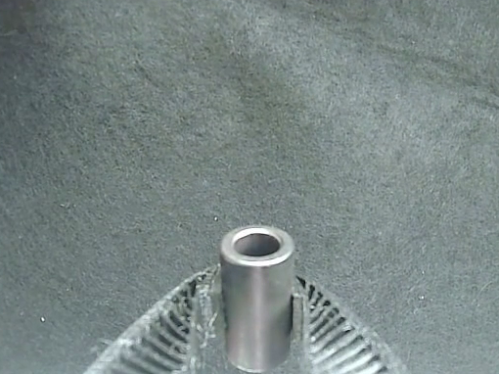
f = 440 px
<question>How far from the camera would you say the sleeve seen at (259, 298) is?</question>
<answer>4.4in</answer>
